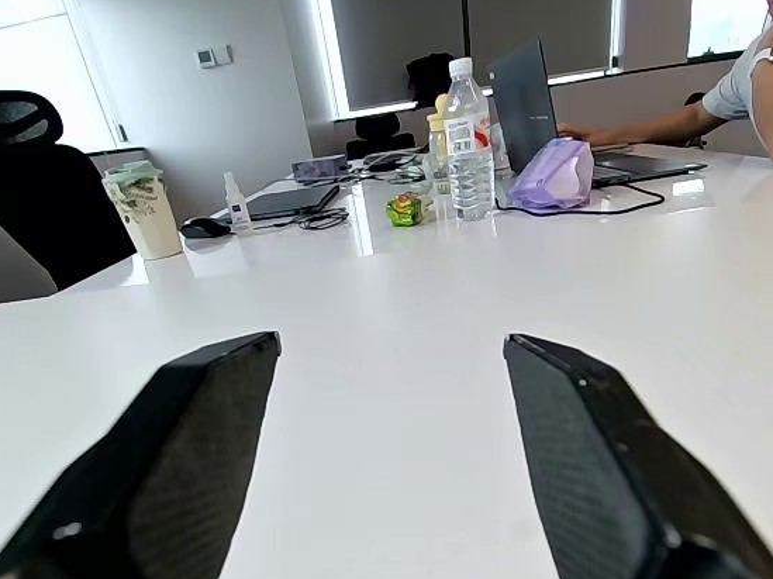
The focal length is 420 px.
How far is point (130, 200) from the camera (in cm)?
68.1
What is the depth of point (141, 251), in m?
0.73
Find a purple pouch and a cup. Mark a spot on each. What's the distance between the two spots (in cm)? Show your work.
Purple pouch: at (555, 176), depth ≈ 62.4 cm
Cup: at (142, 207), depth ≈ 69.3 cm
Difference in the image plane ≈ 64.6 cm
Depth difference = 69.3 - 62.4 = 6.9 cm
Straight-line distance = sqrt(difference in the image plane^2 + depth difference^2) = sqrt(64.6^2 + 6.9^2) = 65.0 cm
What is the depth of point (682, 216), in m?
0.55
